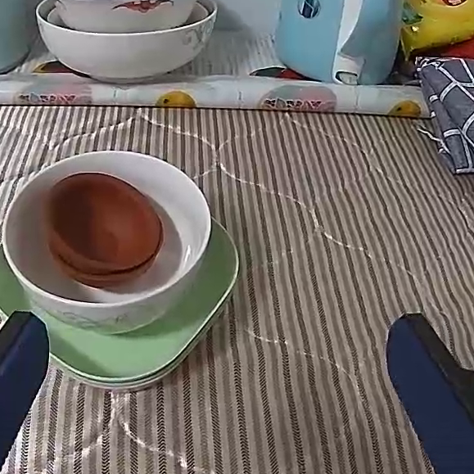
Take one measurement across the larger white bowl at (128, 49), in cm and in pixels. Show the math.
Physical size: about 16.7 cm
Edges: (42, 40), (208, 40)
Apparent size = 208 - 42 = 166 px
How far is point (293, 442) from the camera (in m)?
0.268
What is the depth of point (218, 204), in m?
0.408
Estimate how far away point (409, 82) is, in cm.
53.8
